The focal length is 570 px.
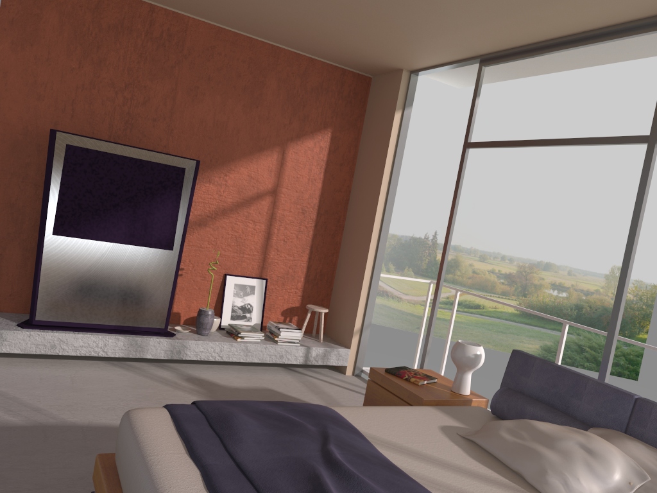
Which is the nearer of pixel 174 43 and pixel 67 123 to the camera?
pixel 67 123

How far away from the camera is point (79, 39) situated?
4.82m

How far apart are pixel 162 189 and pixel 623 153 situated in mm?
20453

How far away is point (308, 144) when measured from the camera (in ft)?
19.5

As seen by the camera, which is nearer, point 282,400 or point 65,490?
point 65,490

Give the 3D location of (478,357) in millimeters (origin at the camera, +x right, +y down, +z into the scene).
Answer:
(990, 728, 3743)

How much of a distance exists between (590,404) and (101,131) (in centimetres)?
434

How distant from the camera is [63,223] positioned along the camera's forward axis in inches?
179

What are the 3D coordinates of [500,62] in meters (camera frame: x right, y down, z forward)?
(1.43, -1.52, 4.71)

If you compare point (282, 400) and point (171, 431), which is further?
point (282, 400)

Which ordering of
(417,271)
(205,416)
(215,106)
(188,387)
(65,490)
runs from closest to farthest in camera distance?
(205,416) → (65,490) → (188,387) → (215,106) → (417,271)

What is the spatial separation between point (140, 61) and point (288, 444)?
3.95 meters

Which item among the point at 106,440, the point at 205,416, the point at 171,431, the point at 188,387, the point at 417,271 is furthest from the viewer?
the point at 417,271

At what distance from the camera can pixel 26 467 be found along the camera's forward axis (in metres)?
2.97

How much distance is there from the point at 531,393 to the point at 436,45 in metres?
2.95

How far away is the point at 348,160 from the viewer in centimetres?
620

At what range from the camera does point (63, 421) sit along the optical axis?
359cm

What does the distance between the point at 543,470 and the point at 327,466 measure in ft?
3.25

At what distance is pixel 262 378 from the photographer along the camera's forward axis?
17.2 ft

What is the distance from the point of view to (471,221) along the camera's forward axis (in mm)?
22046

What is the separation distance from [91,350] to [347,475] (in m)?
3.21

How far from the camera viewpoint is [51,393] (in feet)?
13.1

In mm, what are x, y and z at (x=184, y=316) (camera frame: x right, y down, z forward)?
(-1411, 688, 5572)
